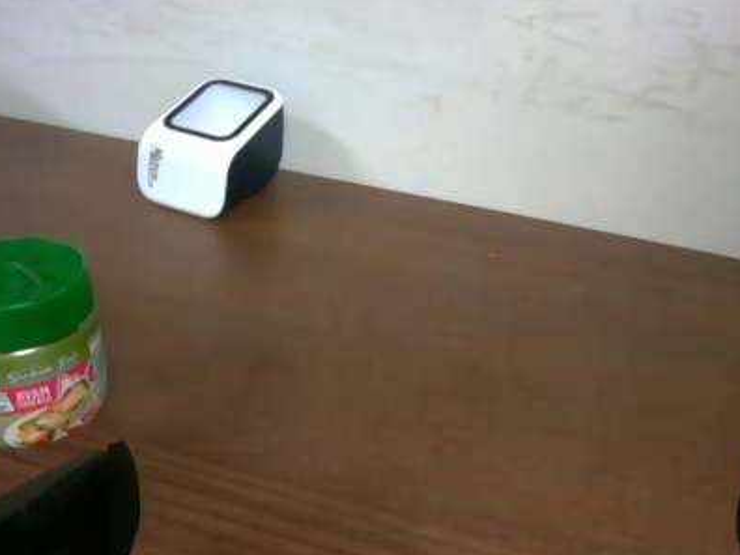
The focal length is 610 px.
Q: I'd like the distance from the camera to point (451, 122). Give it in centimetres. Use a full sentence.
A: The distance between the lens and point (451, 122) is 59.2 centimetres.
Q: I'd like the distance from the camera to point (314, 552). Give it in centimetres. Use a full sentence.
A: The distance between the lens and point (314, 552) is 27.4 centimetres.
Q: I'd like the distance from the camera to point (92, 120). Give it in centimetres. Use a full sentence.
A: The distance between the lens and point (92, 120) is 68.8 centimetres.
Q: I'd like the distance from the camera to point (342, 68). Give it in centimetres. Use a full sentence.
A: The distance between the lens and point (342, 68) is 59.2 centimetres.
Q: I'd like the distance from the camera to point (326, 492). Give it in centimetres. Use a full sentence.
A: The distance between the lens and point (326, 492) is 30.3 centimetres.
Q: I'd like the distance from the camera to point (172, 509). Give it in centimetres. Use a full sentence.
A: The distance between the lens and point (172, 509) is 28.9 centimetres.
